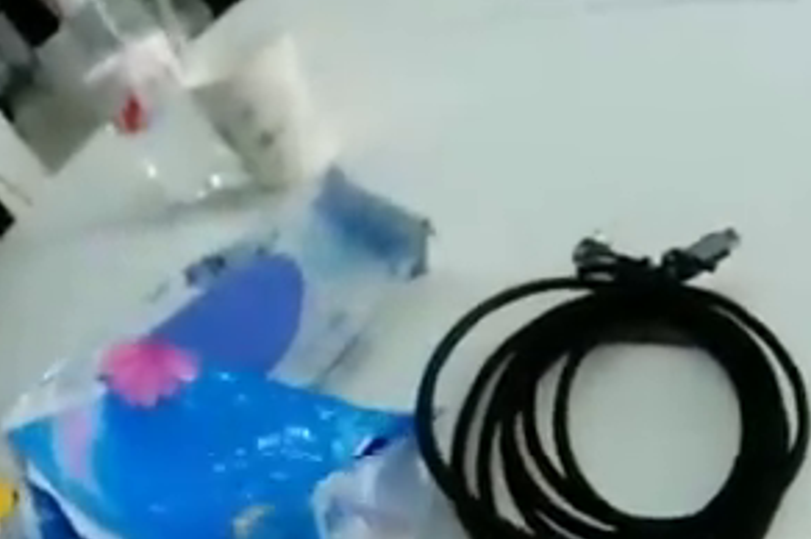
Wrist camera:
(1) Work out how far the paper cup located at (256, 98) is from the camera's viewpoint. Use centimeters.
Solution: approx. 30.0 cm
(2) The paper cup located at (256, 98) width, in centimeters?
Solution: approx. 5.5 cm
